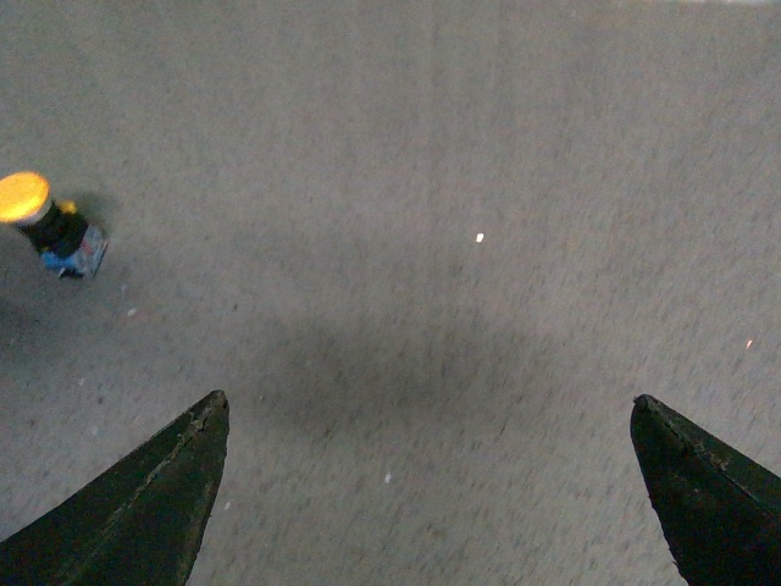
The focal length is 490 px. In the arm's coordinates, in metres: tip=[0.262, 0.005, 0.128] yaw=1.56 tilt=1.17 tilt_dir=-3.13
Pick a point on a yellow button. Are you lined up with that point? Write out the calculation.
Yellow button: at (22, 189)
Where the gripper would land if lowered straight down: (419, 554)
Error right in the image ≈ -0.232 m
Error up in the image ≈ 0.180 m
Image right, in the arm's axes = (cos(yaw), sin(yaw)) = (cos(1.56), sin(1.56)) = (0.011, 1.000)
Image up, in the arm's axes = (-sin(yaw), cos(yaw)) = (-1.000, 0.011)
Move = error right * image right + error up * image up = -0.232 * (0.011, 1.000) + 0.180 * (-1.000, 0.011) = (-0.183, -0.230) m
New position = tip + move = (0.262, 0.005) + (-0.183, -0.230) = (0.079, -0.225) m
Distance to move = sqrt((-0.183)^2 + (-0.230)^2) = 0.294 m
Lined up (within 0.02 m)? 0.294 >= 0.02, so no
